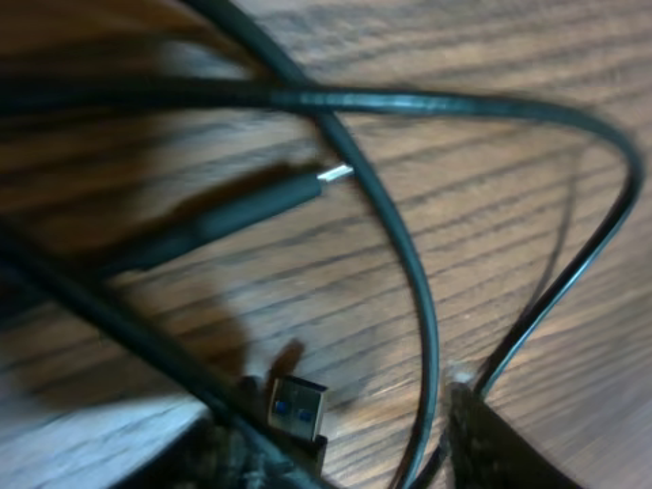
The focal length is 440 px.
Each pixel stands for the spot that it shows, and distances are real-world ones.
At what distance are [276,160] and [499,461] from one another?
0.208 ft

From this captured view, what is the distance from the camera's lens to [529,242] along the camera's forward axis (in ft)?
0.424

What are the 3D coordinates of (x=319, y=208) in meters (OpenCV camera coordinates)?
(-0.001, -0.008, 0.094)

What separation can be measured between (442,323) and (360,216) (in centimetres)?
4.7

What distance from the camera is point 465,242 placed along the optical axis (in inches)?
4.61

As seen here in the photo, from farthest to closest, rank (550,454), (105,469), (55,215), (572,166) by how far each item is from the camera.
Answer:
(550,454)
(572,166)
(105,469)
(55,215)

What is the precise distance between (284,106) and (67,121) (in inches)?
1.35

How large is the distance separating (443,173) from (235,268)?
0.176ft

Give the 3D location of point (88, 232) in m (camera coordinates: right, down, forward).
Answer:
(-0.039, -0.002, 0.076)

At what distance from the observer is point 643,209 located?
0.498 ft

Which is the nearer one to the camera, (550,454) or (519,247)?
(519,247)

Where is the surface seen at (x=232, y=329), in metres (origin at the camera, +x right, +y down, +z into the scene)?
(-0.020, 0.018, 0.096)

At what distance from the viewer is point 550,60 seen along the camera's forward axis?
107mm

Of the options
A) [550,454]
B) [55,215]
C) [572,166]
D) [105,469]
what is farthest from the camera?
[550,454]

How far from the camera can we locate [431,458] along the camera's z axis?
147mm

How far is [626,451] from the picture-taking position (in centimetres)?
23.6

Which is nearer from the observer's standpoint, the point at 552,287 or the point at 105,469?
the point at 105,469

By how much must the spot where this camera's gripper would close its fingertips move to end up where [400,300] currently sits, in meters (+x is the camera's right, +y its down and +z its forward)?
(0.013, -0.019, 0.019)

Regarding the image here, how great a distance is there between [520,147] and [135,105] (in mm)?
92

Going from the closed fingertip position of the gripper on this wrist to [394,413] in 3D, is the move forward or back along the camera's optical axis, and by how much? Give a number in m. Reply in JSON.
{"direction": "forward", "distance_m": 0.035}

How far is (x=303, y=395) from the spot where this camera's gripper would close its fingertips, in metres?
0.013

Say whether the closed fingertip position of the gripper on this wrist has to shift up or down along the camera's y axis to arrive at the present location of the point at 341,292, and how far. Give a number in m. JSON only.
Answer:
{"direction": "up", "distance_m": 0.022}

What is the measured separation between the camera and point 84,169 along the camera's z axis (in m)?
0.073

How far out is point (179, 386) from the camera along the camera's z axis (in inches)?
3.72

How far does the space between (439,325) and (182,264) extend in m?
0.074

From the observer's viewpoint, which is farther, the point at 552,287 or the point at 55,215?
the point at 552,287

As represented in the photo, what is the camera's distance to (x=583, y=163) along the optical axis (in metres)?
0.127
